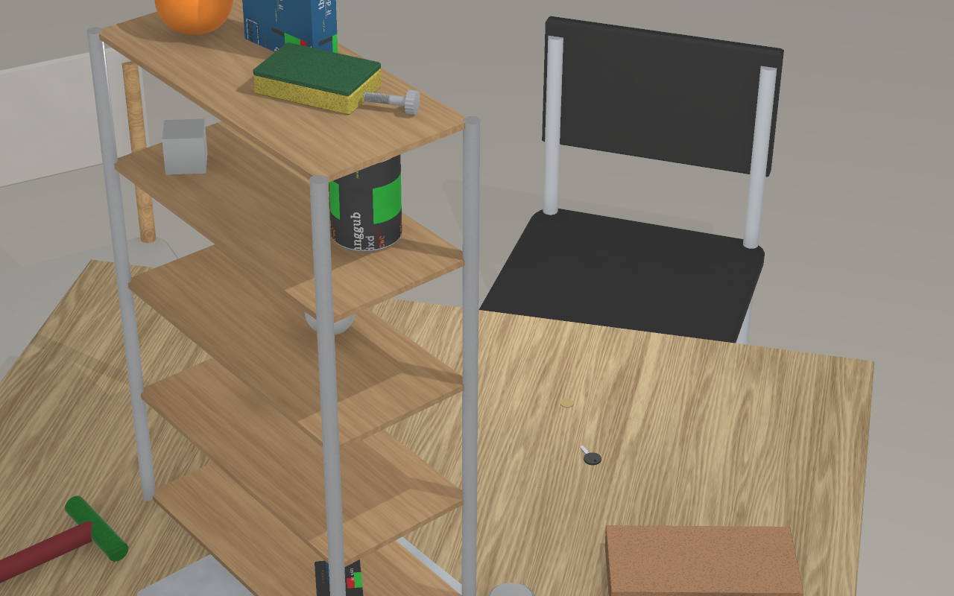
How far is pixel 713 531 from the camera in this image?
7.347 feet

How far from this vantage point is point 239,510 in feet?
7.57

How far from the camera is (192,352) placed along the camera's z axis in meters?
2.60

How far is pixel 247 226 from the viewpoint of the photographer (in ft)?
6.43

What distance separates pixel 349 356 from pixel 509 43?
3211 millimetres

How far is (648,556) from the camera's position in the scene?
2.20 m

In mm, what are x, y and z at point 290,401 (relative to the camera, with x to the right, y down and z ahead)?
(-196, 109, 1967)

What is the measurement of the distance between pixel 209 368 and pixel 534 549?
1.487 ft

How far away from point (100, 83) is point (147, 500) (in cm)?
58.0

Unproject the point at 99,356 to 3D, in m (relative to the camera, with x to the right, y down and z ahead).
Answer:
(-0.523, 0.081, 2.590)

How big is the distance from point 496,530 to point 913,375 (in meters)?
1.80

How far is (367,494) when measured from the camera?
208.8cm

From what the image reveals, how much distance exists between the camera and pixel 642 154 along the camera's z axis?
338.1 centimetres

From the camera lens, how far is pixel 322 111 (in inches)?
72.32

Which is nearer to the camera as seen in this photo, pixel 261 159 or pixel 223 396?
pixel 261 159

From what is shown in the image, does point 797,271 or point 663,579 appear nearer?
point 663,579

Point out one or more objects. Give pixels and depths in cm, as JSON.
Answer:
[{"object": "can", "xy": [367, 207], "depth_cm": 188.4}, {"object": "hammer", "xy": [68, 541], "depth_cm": 223.6}]

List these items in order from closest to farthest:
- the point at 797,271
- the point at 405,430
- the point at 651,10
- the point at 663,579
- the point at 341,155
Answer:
the point at 341,155
the point at 663,579
the point at 405,430
the point at 797,271
the point at 651,10
